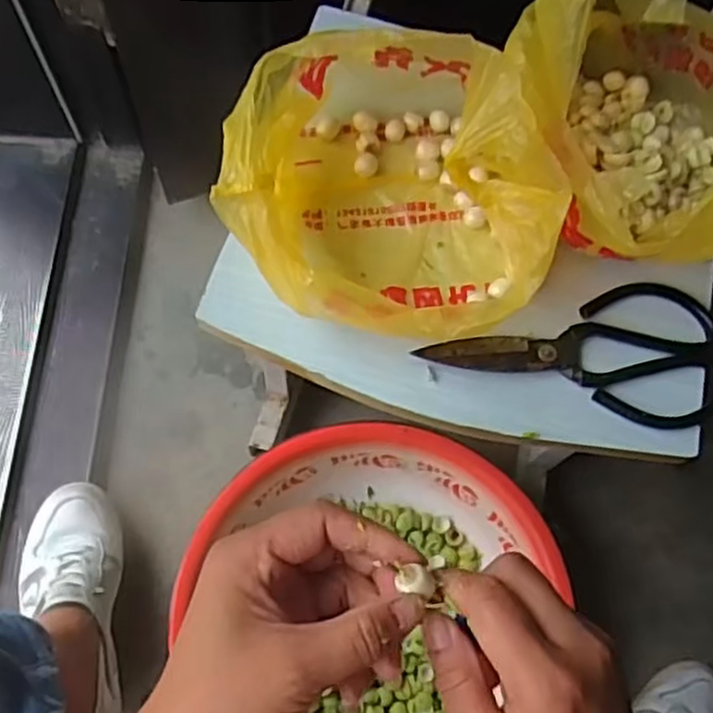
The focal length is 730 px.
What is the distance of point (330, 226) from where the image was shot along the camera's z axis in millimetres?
515

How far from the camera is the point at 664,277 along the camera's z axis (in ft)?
1.795

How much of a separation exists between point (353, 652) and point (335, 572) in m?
0.052

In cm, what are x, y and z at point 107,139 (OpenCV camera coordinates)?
(-31.7, -27.6, 93.6)

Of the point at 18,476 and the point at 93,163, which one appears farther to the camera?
the point at 93,163

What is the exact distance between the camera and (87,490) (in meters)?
0.751

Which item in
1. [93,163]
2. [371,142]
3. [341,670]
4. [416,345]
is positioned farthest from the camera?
[93,163]

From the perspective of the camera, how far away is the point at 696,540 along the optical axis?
0.837 m

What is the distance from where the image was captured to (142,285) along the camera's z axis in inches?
35.04

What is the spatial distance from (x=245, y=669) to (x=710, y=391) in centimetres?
37.4

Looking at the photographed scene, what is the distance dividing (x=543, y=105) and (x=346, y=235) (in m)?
0.153

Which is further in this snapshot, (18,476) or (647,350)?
(18,476)

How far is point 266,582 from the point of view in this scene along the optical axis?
0.284m

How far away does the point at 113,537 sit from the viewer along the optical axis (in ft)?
2.448

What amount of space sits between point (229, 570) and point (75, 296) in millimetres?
651

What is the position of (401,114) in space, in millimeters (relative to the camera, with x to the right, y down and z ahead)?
(33, -180, 544)

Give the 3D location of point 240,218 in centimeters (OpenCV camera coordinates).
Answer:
(-6.6, -7.9, 42.1)

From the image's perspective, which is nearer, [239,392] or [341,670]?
[341,670]

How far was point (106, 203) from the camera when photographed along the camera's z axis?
90.7 cm

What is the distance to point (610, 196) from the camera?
16.72 inches

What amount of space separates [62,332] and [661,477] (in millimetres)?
710

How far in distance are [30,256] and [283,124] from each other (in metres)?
0.515

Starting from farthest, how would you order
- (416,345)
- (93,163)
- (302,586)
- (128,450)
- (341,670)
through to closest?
1. (93,163)
2. (128,450)
3. (416,345)
4. (302,586)
5. (341,670)
